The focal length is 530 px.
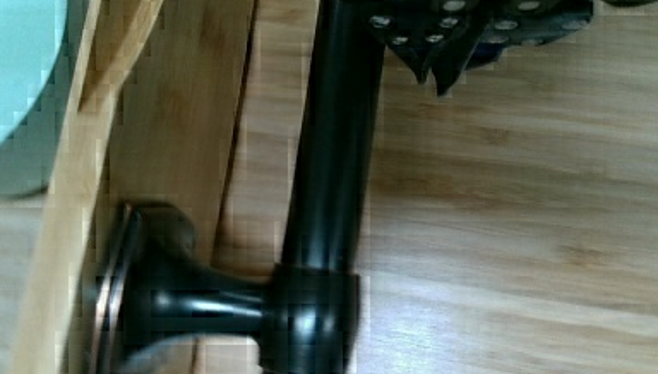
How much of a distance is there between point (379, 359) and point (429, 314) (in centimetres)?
2.6

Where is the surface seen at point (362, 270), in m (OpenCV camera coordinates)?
(0.013, 0.033, 0.211)

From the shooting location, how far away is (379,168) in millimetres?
216

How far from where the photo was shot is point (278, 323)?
12.7 centimetres

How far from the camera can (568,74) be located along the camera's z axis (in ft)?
0.701

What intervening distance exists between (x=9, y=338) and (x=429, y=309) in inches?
6.50

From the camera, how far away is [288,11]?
0.750 feet

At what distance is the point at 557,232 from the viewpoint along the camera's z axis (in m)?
0.206

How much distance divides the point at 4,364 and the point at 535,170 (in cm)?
22.3

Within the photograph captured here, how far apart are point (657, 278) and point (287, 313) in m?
0.152

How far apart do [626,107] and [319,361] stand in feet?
0.536

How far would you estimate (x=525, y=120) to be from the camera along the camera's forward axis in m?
0.213

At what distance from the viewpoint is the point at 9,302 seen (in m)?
0.211

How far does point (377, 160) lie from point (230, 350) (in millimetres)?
95

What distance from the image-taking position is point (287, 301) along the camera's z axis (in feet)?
0.420

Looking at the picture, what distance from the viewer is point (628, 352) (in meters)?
0.197

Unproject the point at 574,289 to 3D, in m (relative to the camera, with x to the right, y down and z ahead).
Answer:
(0.093, 0.039, 0.202)

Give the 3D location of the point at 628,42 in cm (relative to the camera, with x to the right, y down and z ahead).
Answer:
(12.1, -5.9, 21.3)
